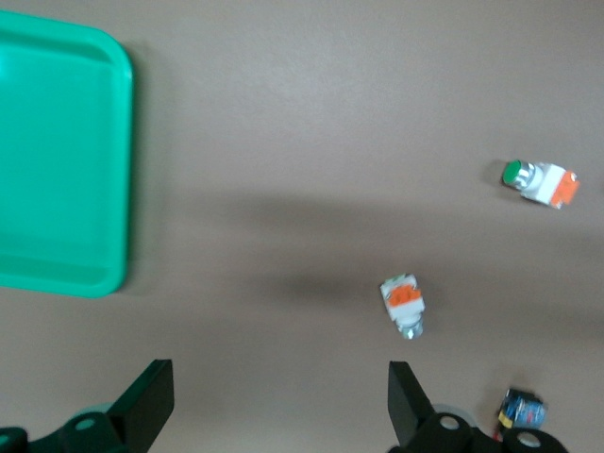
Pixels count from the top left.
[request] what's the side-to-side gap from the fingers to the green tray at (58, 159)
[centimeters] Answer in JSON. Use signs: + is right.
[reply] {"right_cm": -24.7}
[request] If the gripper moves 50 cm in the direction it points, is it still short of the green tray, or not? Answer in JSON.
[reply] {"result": false}
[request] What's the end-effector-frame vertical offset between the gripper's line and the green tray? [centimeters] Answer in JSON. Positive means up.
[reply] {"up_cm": 11.7}
